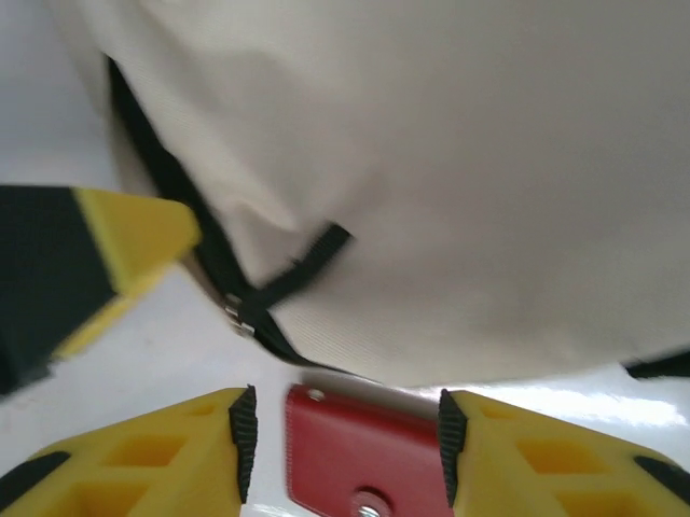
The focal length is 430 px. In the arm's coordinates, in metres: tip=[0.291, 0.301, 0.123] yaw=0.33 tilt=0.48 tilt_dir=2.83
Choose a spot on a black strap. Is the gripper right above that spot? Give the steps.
Black strap: at (211, 253)
Going straight down, the gripper lands at: (439, 291)
Offset right in the picture ≈ -0.087 m
Offset up in the picture ≈ 0.019 m
Picture right, in the arm's axes = (cos(yaw), sin(yaw)) = (cos(0.33), sin(0.33)) = (0.946, 0.324)
Picture up, in the arm's axes = (-sin(yaw), cos(yaw)) = (-0.324, 0.946)
Move = offset right × picture right + offset up × picture up = -0.087 × (0.946, 0.324) + 0.019 × (-0.324, 0.946) = (-0.088, -0.010) m
Goal = tip + move = (0.291, 0.301) + (-0.088, -0.010) = (0.203, 0.291) m
Distance to move = √((-0.088)² + (-0.010)²) = 0.089 m
Lined up (within 0.02 m)? 0.089 ≥ 0.02, so no
